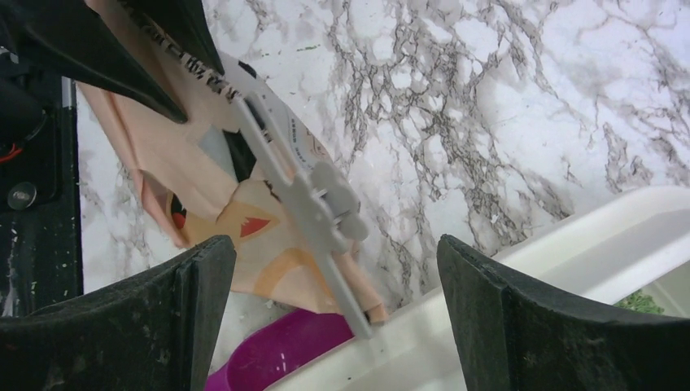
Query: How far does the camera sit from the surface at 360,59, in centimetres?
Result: 38.7 cm
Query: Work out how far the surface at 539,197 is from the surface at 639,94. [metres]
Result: 0.155 m
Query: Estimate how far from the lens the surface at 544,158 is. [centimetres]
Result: 34.3 cm
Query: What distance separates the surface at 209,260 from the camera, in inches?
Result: 4.8 in
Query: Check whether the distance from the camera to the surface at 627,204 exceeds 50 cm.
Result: no
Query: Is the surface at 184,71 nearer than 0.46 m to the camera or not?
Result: yes
